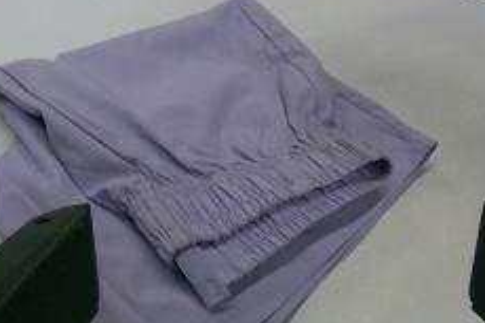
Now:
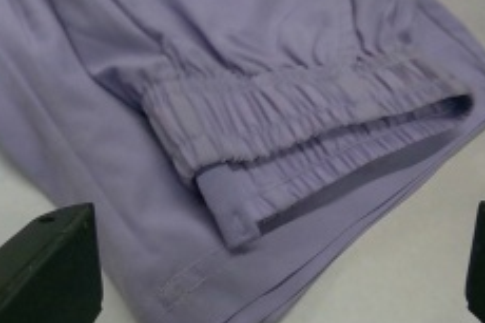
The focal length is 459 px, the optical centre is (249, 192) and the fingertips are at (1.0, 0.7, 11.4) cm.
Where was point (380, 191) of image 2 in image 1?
[329, 245]
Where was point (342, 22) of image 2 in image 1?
[278, 121]
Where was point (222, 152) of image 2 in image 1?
[192, 236]
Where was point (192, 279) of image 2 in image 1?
out of view
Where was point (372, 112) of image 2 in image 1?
[306, 187]
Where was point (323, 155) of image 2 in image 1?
[274, 225]
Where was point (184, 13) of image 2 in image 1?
[152, 139]
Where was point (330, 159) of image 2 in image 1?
[279, 228]
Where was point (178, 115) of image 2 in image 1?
[155, 215]
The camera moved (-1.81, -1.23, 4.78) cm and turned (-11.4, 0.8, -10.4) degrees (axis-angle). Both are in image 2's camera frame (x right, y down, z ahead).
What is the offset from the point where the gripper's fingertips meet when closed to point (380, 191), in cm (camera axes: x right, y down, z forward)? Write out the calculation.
Match in image 1: (329, 245)
Lens distortion: small
Without the rotation = (329, 245) rotated by (11.4, -0.8, 10.4) degrees = (319, 167)
Disparity in x = 319 - 380 = -61 px
Pixels from centre = 319 - 249 = 70 px
Depth = (focal length * move right - pixels from centre * move ahead) / disparity = (459 * (-1.81) - 70 * 4.78) / (-61) = (-830.79 - 334.6) / (-61) = -1165.39 / (-61) = 19.1 cm
Right of the camera = (x - centre x) * depth / focal length = (380 - 249) * 19.1 / 459 = 5.5 cm
Down from the camera = (y - centre y) * depth / focal length = (191 - 192) * 19.1 / 459 = 0.0 cm
Offset = (right, down, depth) - fingertips = (5.5, 0.0, 19.1) - (1.0, 0.7, 11.4) = (4.5, -0.7, 7.7) cm
Would the fingertips close on that exact spot? no
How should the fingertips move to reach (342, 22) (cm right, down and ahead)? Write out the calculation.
Match in image 1: (278, 121)
Lens distortion: small
Without the rotation = (278, 121) rotated by (11.4, -0.8, 10.4) degrees = (294, 30)
Disparity in x = 294 - 342 = -48 px
Pixels from centre = 294 - 249 = 45 px
Depth = (focal length * move right - pixels from centre * move ahead) / disparity = (459 * (-1.81) - 45 * 4.78) / (-48) = (-830.79 - 215.1) / (-48) = -1045.89 / (-48) = 21.8 cm
Right of the camera = (x - centre x) * depth / focal length = (342 - 249) * 21.8 / 459 = 4.4 cm
Down from the camera = (y - centre y) * depth / focal length = (22 - 192) * 21.8 / 459 = -8.1 cm
Offset = (right, down, depth) - fingertips = (4.4, -8.1, 21.8) - (1.0, 0.7, 11.4) = (3.4, -8.8, 10.4) cm
Would the fingertips close on that exact spot? no
